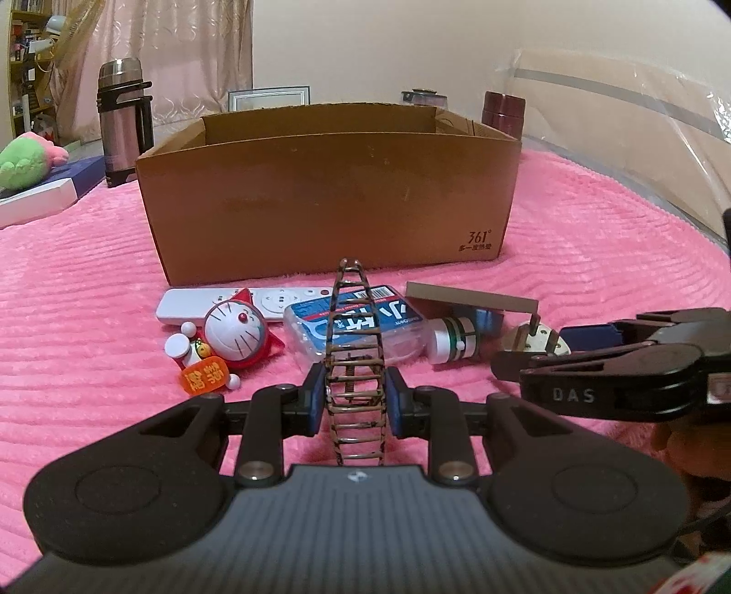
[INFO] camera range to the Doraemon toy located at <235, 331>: 20 centimetres
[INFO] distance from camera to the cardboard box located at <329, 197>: 27 centimetres
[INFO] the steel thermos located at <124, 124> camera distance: 53 centimetres
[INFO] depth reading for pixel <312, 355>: 19 centimetres
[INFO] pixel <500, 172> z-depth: 28 centimetres
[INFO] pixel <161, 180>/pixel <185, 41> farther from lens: Pixel <185, 41>
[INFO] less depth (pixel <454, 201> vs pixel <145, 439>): Pixel <145, 439>
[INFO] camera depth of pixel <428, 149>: 25 centimetres
